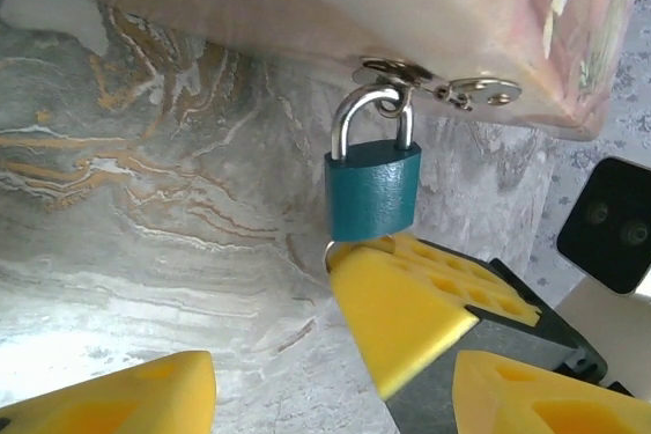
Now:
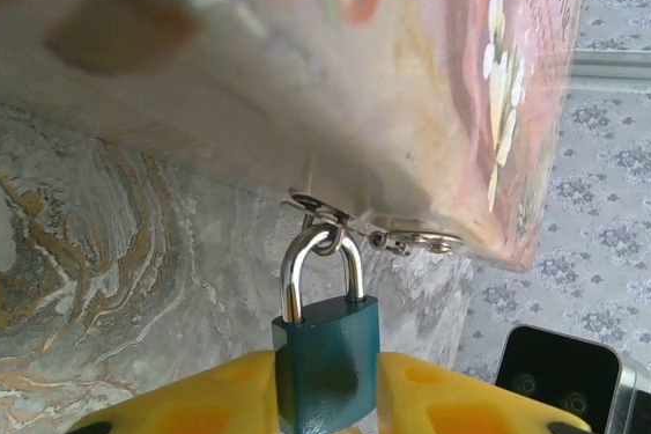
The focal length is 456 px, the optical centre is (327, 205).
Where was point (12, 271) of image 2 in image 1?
[107, 56]
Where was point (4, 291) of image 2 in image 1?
[103, 74]
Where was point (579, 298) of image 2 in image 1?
out of view
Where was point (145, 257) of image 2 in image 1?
[220, 61]
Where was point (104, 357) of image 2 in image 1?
[198, 153]
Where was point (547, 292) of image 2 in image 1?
[645, 150]
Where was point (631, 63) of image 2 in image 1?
out of view
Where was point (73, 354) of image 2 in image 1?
[171, 146]
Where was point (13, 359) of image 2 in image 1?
[122, 140]
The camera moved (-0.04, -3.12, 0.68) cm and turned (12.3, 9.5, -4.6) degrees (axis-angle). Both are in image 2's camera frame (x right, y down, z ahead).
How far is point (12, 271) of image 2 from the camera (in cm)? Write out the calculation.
In image 1: (107, 56)
Lens distortion: small
Corrected for the turn = (107, 56) rotated by (-12.3, -9.5, 4.6) degrees = (29, 129)
Shift in y = 129 - 271 = -142 px
Pixels from centre = 129 - 205 = -76 px
Depth = (focal length * move down - pixels from centre * move ahead) / shift = (456 * (-3.12) - (-76) * 0.68) / (-142) = (-1422.72 - (-51.68)) / (-142) = -1371.04 / (-142) = 9.7 cm
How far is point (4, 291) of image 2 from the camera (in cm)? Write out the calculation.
In image 1: (103, 74)
Lens distortion: small
Corrected for the turn = (103, 74) rotated by (-12.3, -9.5, 4.6) degrees = (21, 146)
Shift in y = 146 - 291 = -145 px
Pixels from centre = 146 - 205 = -59 px
Depth = (focal length * move down - pixels from centre * move ahead) / shift = (456 * (-3.12) - (-59) * 0.68) / (-145) = (-1422.72 - (-40.12)) / (-145) = -1382.6 / (-145) = 9.5 cm
